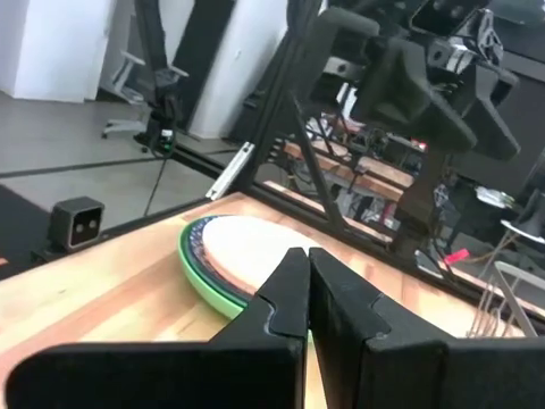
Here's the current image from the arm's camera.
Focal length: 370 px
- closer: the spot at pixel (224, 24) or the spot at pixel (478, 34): the spot at pixel (478, 34)
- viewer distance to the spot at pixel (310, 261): 0.095 m
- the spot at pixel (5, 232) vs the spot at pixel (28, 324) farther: the spot at pixel (5, 232)
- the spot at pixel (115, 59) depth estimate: 3.907 m
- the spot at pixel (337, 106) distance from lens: 0.254 m
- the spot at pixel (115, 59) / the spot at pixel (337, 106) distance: 4.282 m
